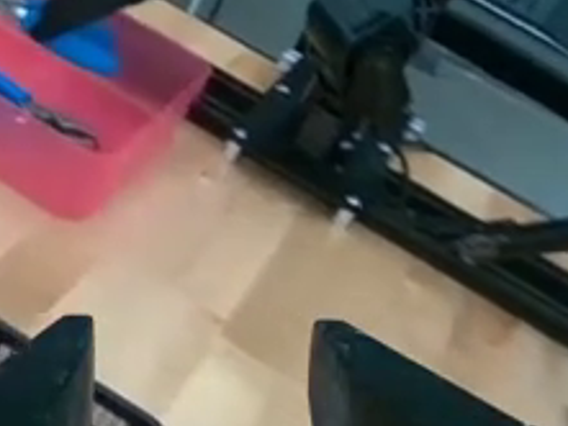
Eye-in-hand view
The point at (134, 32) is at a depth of 69.0 centimeters.
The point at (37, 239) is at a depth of 54.4 centimeters.
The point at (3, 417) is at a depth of 7.2 centimeters.
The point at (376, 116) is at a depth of 66.8 centimeters.
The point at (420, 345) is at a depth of 64.6 centimeters.
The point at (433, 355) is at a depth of 64.2 centimeters.
